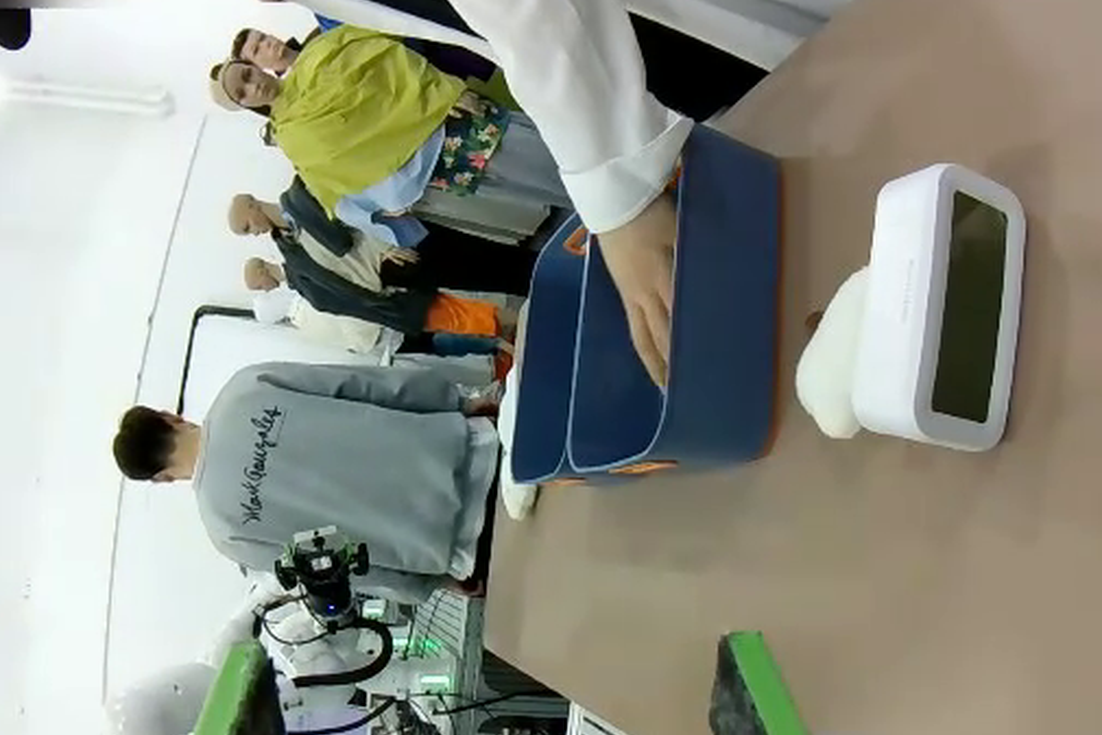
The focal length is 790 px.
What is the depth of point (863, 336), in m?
0.371
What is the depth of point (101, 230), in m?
4.547
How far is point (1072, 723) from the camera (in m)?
0.287
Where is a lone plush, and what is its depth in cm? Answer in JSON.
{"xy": [839, 365], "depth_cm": 40.2}
